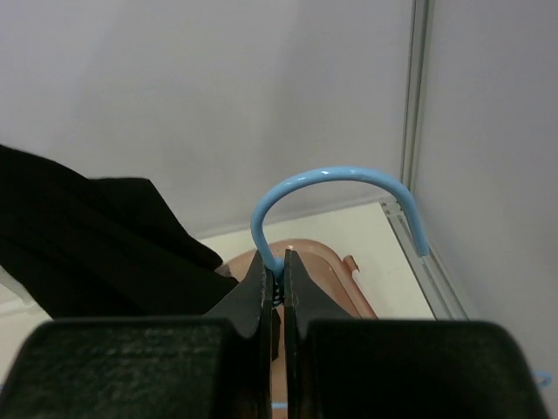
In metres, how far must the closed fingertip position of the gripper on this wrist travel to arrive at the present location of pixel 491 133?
0.487

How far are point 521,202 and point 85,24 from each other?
733mm

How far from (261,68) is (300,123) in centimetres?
14.4

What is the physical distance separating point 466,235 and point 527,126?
0.255 m

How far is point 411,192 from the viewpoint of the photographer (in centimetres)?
85.5

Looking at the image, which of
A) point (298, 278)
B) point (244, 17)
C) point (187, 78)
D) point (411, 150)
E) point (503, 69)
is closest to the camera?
point (298, 278)

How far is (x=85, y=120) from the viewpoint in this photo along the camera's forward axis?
26.66 inches

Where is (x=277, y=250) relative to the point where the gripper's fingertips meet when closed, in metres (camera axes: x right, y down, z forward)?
(-0.008, 0.058, 0.553)

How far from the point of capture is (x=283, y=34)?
0.616 m

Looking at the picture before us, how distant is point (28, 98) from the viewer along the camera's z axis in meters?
0.634

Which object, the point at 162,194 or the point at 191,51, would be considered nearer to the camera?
the point at 191,51

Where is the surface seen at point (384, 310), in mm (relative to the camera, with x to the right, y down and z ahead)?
(204, 194, 680)

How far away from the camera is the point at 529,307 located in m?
0.485

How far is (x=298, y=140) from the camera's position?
76.8 centimetres

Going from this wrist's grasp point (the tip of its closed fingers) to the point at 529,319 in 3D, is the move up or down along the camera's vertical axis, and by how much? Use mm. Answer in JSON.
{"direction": "down", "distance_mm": 135}

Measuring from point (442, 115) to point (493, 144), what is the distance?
16.0 centimetres

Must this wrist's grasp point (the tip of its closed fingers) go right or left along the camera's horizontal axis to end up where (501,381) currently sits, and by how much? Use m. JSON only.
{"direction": "right", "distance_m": 0.021}

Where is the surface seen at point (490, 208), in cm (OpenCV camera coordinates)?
(33.0, -0.8, 53.8)

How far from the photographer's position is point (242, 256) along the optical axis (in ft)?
2.284

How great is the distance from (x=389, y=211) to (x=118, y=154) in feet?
2.148

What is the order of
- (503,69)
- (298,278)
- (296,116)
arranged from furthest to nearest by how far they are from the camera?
1. (296,116)
2. (503,69)
3. (298,278)

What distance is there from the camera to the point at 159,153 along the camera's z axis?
74.8cm

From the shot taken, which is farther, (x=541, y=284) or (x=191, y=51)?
(x=191, y=51)

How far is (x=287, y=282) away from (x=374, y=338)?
7.2 cm

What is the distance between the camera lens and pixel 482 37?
0.476 m

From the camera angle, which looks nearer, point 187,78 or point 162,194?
point 187,78

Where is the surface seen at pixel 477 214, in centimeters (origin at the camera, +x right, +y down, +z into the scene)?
(33.3, 0.2, 57.9)
